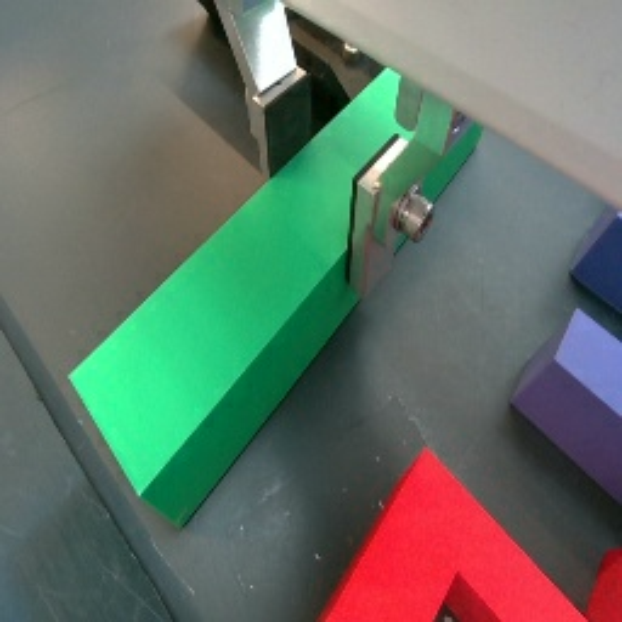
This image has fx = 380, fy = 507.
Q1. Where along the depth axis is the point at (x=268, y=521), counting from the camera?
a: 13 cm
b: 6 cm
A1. a: 13 cm

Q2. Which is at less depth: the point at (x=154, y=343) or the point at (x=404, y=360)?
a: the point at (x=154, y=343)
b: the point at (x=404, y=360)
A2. a: the point at (x=154, y=343)

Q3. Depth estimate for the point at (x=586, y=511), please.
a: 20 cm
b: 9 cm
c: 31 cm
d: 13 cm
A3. d: 13 cm

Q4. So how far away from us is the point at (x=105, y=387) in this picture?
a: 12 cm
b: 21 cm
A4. a: 12 cm

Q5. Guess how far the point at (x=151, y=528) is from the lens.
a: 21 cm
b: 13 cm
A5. b: 13 cm

